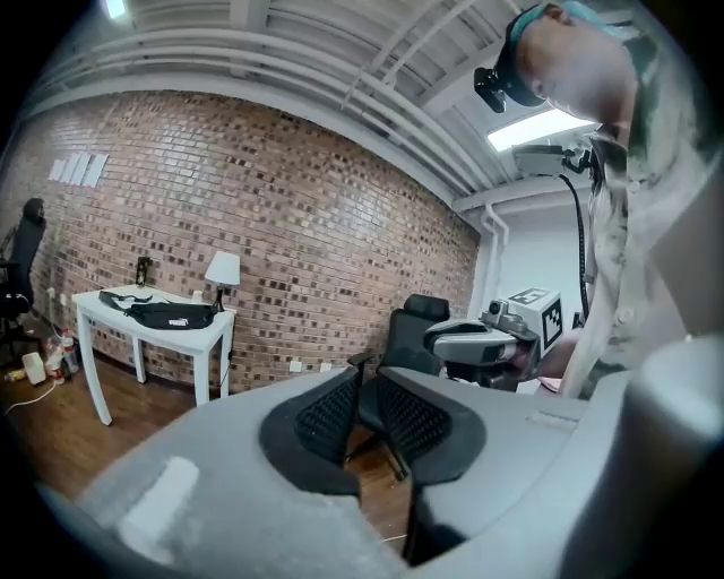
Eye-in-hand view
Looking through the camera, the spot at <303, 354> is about 125 centimeters away.
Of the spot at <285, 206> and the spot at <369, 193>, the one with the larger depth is the spot at <369, 193>.
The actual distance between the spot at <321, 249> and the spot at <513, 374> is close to 126 centimeters.
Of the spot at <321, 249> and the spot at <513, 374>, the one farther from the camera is the spot at <321, 249>.
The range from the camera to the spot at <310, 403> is 6 centimeters.
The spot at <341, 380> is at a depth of 9 centimeters.
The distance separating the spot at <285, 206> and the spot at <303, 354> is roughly 112 centimeters.
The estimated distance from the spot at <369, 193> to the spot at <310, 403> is 157 centimeters.
